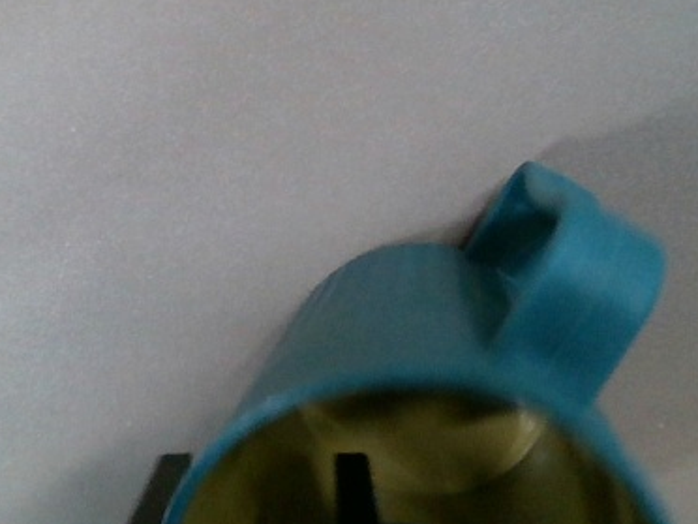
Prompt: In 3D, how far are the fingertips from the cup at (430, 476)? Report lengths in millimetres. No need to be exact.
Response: Approx. 52 millimetres

